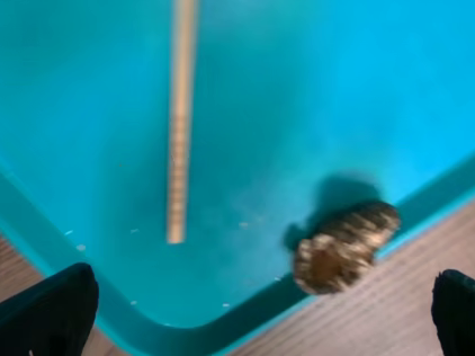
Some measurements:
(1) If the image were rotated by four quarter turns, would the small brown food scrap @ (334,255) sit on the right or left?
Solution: right
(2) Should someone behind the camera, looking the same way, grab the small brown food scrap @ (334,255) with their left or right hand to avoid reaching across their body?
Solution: right
